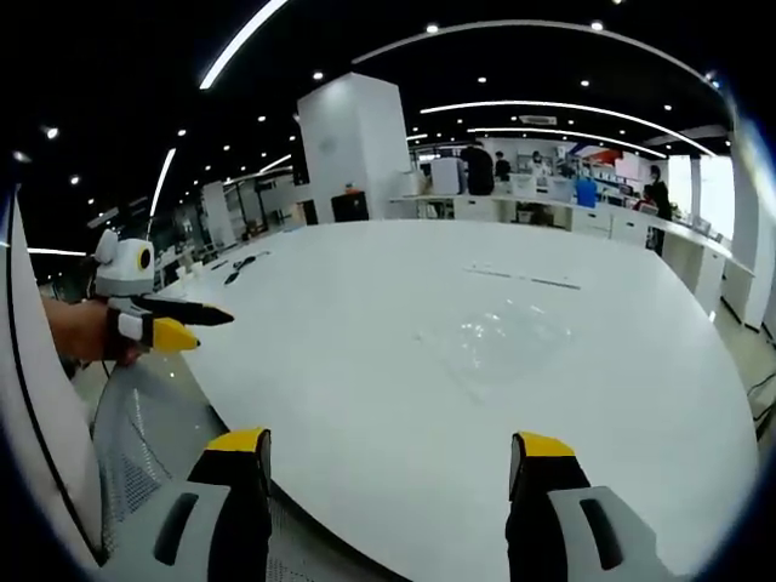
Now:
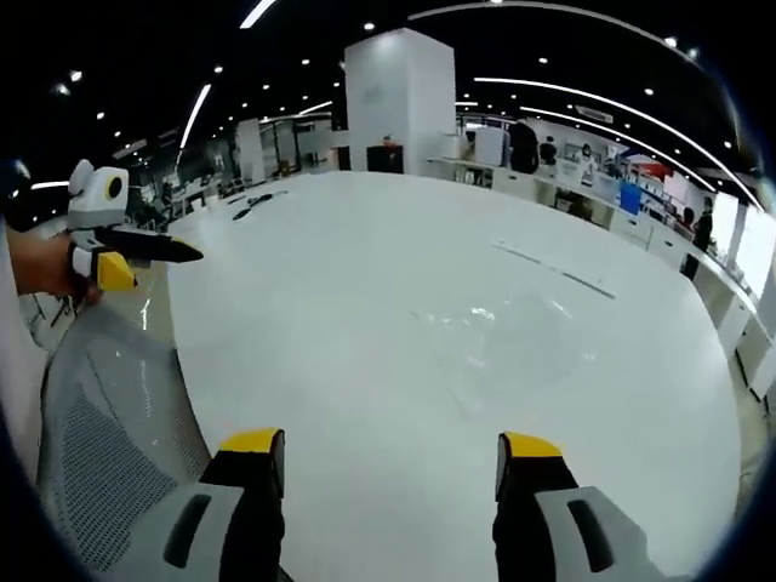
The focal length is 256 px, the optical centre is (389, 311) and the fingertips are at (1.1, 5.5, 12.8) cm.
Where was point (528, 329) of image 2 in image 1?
[511, 331]
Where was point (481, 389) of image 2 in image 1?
[484, 381]
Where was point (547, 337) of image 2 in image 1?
[529, 334]
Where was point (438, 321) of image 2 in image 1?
[436, 339]
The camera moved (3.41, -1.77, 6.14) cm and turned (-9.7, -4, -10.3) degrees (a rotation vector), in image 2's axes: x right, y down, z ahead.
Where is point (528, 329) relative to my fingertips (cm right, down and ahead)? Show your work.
Match in image 1: (511, 331)
Lens distortion: too large to triangulate
Depth: about 29.0 cm
Right of the camera: about 17.5 cm
Down from the camera: about 2.2 cm
Offset = (right, down, depth) - fingertips = (17.5, 2.2, 29.0) - (1.1, 5.5, 12.8) = (16.4, -3.3, 16.2) cm
Would closing now pinch that exact spot? no
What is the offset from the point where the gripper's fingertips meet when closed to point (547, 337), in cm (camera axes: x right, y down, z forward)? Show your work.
Match in image 1: (529, 334)
Lens distortion: too large to triangulate
Depth: about 27.6 cm
Right of the camera: about 19.8 cm
Down from the camera: about 3.3 cm
Offset = (right, down, depth) - fingertips = (19.8, 3.3, 27.6) - (1.1, 5.5, 12.8) = (18.7, -2.2, 14.8) cm
Would closing now pinch that exact spot? no
